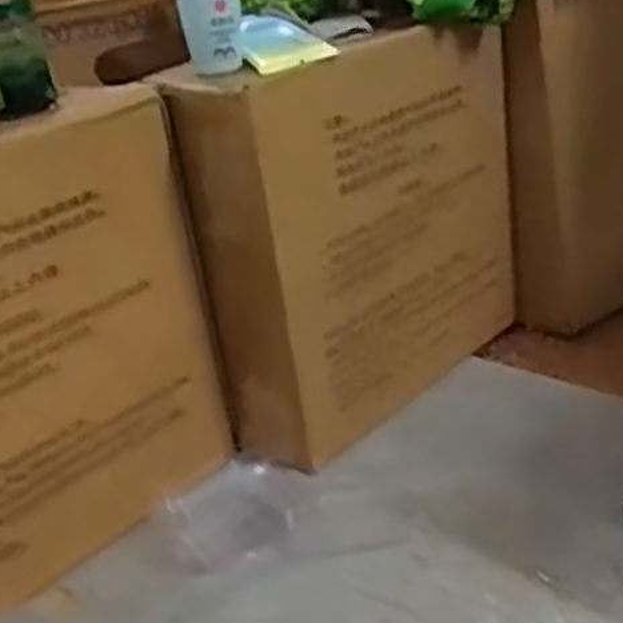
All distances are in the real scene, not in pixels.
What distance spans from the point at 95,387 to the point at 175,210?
128mm

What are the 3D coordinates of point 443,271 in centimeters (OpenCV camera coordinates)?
(10.5, -3.2, 81.6)

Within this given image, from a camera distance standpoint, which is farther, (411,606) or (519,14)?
(519,14)

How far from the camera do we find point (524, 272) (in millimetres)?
878

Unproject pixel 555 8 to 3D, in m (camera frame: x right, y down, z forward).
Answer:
(0.188, -0.233, 0.786)

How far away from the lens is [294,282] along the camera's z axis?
67.9 centimetres

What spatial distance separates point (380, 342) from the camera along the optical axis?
775 mm

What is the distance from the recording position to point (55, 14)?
826mm

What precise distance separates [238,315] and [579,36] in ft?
1.172

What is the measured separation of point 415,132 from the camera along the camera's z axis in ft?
2.451

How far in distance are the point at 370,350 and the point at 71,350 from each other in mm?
227

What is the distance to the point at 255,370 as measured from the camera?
2.366 ft

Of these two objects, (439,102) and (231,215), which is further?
(439,102)

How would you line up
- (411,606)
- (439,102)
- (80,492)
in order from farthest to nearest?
1. (439,102)
2. (80,492)
3. (411,606)

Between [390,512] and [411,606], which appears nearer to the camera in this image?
[411,606]

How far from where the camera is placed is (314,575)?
0.623 m

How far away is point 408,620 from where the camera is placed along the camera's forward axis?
0.577 m

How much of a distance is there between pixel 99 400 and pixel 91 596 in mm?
122

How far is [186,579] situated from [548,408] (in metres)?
0.305

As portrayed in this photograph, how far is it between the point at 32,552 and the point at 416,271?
1.132 ft

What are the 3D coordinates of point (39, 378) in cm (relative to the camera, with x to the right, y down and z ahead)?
(-16.7, 4.1, 63.1)

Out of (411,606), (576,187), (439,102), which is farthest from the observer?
(576,187)

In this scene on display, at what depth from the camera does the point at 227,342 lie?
724 millimetres
